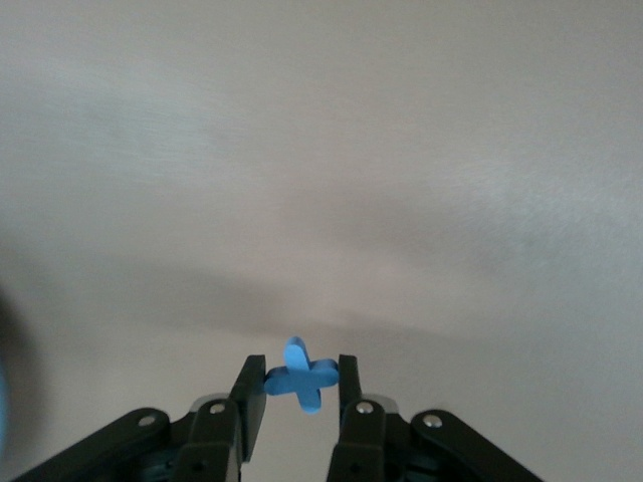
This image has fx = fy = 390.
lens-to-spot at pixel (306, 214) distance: 206mm
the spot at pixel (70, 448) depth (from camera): 98mm
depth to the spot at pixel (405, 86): 195mm
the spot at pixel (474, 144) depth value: 200mm
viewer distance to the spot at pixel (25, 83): 196mm
